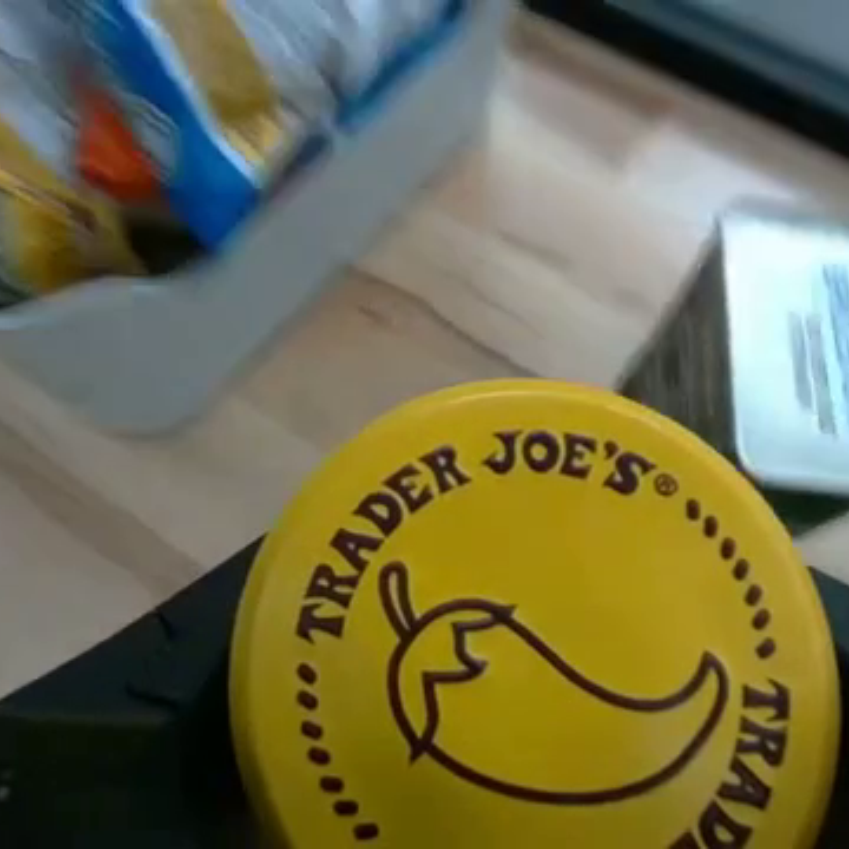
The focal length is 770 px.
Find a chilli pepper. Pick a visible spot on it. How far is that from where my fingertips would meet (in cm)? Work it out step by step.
Where the fingertips would meet: at (505, 547), depth ≈ 10.9 cm
Chilli pepper: at (541, 626), depth ≈ 5.9 cm
Forward = object depth - fingertip depth = 5.9 - 10.9 = -5.0 cm
Right of the fingertips ≈ -0.2 cm
Down from the fingertips ≈ -0.2 cm
Distance = √(forward² + right² + down²) = √((-5.0)² + (-0.2)² + (-0.2)²) = 5.0 cm
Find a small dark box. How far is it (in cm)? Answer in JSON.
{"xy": [788, 366], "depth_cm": 14.2}
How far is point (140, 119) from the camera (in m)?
0.155
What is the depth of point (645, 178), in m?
0.259
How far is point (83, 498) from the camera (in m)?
0.213
